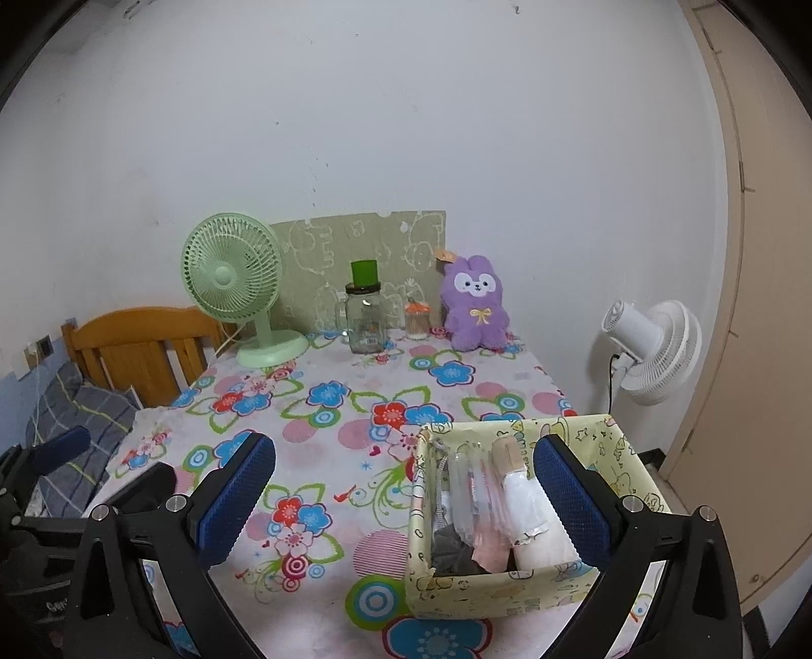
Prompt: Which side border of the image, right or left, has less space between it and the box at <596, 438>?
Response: right

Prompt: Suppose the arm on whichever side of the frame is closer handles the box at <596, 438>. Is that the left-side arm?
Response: no

